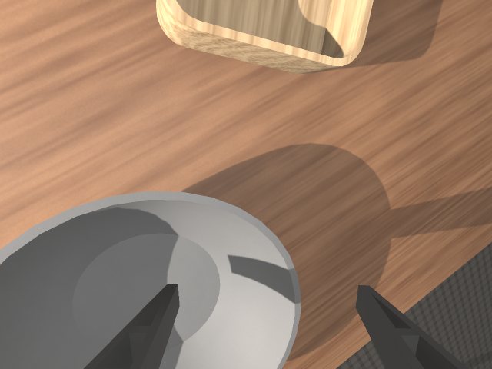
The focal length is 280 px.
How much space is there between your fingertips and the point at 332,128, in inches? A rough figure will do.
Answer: 4 inches
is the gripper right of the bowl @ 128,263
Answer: yes
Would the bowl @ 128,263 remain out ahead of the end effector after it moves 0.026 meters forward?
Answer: no
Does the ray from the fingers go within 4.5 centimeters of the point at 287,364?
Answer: no
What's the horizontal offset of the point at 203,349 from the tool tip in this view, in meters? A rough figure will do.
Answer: left by 0.03 meters
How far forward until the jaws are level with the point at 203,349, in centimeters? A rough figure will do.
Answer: 2 centimeters
